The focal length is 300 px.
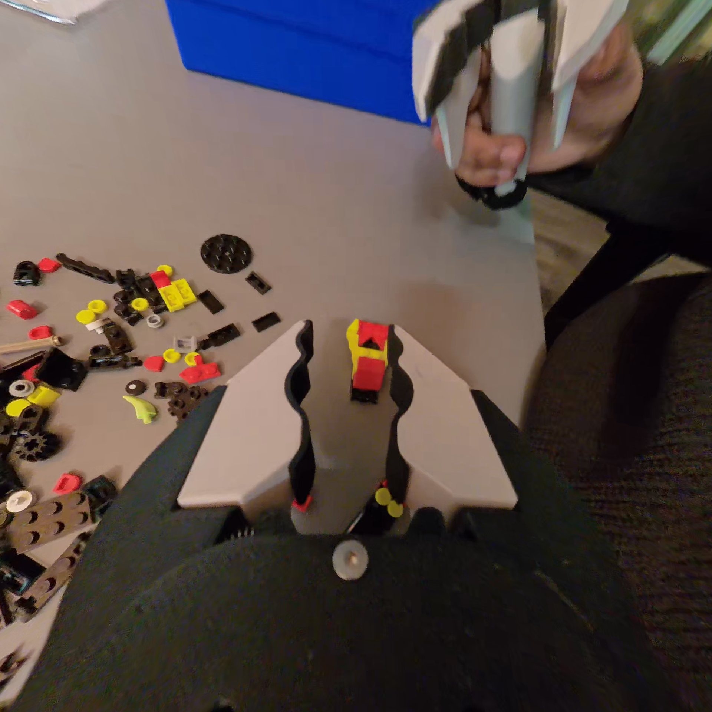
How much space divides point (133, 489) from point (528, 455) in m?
0.091

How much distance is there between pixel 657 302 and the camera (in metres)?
0.202

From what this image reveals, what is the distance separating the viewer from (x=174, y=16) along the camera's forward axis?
0.247 m

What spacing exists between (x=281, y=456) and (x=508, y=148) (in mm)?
215

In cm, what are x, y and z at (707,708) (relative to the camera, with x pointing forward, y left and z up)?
(10.7, -12.6, -12.6)

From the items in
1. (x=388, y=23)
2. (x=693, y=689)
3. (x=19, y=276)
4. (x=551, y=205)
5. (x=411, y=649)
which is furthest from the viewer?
(x=551, y=205)

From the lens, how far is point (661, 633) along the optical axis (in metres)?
0.117

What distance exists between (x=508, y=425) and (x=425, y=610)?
0.052m

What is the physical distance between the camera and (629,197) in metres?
0.228

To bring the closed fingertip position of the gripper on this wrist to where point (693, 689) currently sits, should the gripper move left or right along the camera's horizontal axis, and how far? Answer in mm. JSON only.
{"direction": "right", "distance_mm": 124}

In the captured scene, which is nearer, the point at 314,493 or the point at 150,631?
the point at 150,631

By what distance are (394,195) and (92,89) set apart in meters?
0.259

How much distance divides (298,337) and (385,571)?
87 millimetres

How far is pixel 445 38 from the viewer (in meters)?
0.108

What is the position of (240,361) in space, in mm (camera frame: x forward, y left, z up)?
(174, 67, -3)

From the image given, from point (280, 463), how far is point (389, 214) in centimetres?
24.7

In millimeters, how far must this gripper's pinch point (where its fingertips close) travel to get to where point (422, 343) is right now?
75

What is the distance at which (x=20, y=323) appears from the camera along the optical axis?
0.508ft

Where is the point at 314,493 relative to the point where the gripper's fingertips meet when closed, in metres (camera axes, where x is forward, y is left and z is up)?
(0.001, 0.021, -0.085)

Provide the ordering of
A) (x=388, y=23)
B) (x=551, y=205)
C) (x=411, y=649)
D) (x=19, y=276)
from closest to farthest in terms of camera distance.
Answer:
(x=411, y=649)
(x=19, y=276)
(x=388, y=23)
(x=551, y=205)

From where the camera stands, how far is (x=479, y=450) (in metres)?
0.074

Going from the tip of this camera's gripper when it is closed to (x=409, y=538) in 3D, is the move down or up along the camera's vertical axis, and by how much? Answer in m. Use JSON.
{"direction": "down", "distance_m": 0.047}

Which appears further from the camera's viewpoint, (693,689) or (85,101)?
(85,101)

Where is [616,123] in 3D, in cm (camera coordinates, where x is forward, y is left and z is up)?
(19.0, -16.6, 14.8)

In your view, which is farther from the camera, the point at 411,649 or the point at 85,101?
the point at 85,101

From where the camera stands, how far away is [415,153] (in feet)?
1.026

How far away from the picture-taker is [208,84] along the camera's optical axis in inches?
11.03
